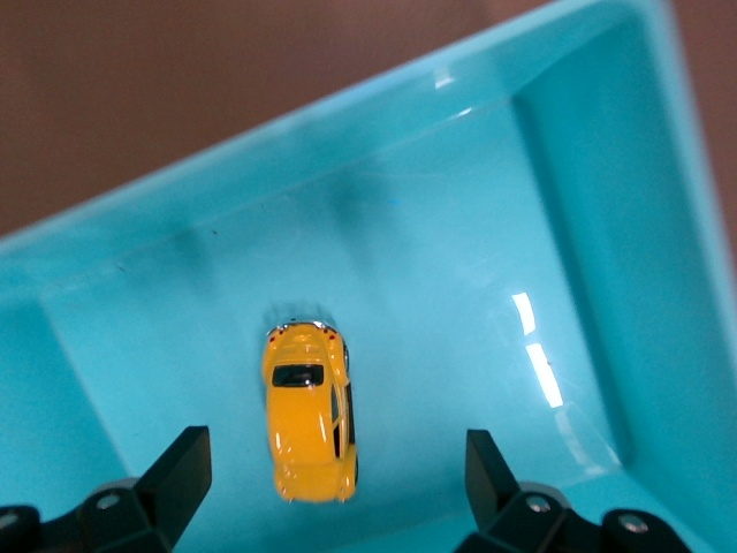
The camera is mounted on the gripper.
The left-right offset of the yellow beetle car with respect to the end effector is 0.8 in left.
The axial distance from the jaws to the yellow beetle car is 2.4 in.
